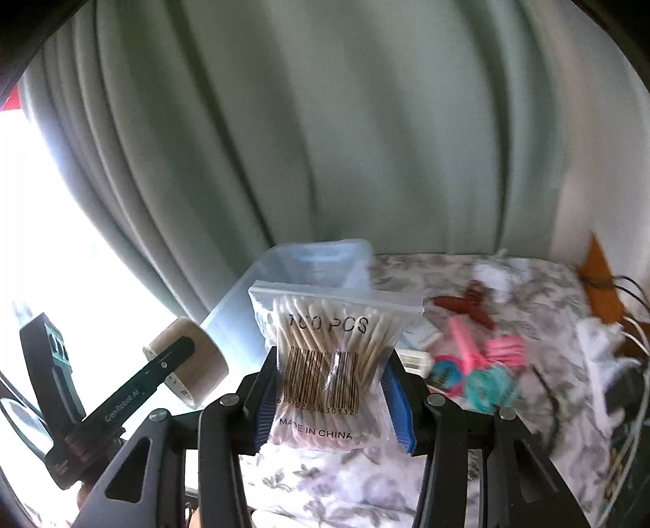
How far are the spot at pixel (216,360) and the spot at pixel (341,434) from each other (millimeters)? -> Close to 177mm.
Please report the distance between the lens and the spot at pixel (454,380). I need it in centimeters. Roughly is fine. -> Estimated at 31cm.
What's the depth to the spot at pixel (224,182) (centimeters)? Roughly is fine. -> 42cm.
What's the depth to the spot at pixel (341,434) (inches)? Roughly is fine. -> 4in, roughly.
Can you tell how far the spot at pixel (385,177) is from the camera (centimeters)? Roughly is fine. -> Its depth is about 41cm.
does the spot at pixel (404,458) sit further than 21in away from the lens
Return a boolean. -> False
